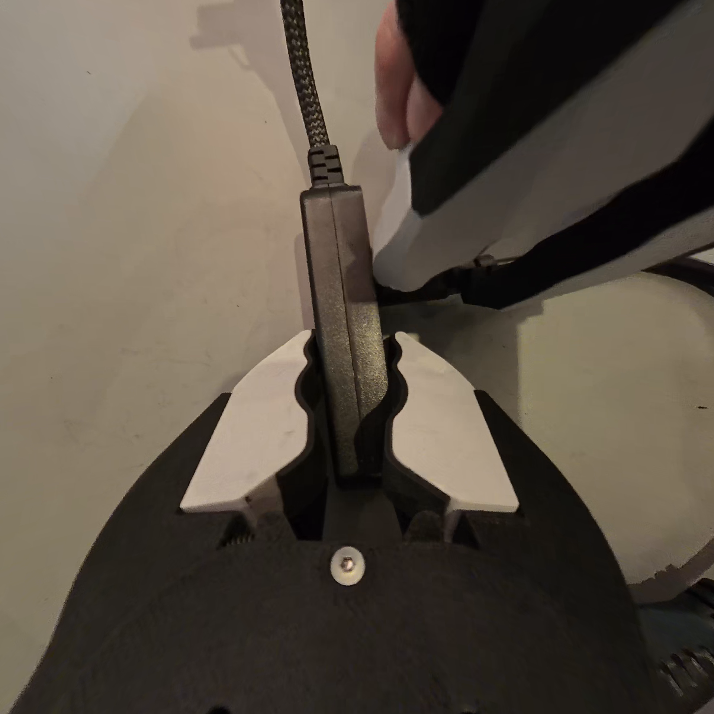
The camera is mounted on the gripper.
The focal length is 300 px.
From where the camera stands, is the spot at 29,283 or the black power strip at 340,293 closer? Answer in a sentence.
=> Looking at the spot at 29,283 and the black power strip at 340,293, what sits nearer the lens is the black power strip at 340,293.
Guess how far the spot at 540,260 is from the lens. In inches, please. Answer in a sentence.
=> Looking through the camera, the spot at 540,260 is about 3.8 inches away.
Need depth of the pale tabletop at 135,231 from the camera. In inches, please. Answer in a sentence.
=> Relative to the camera, the pale tabletop at 135,231 sits at a depth of 5.8 inches.
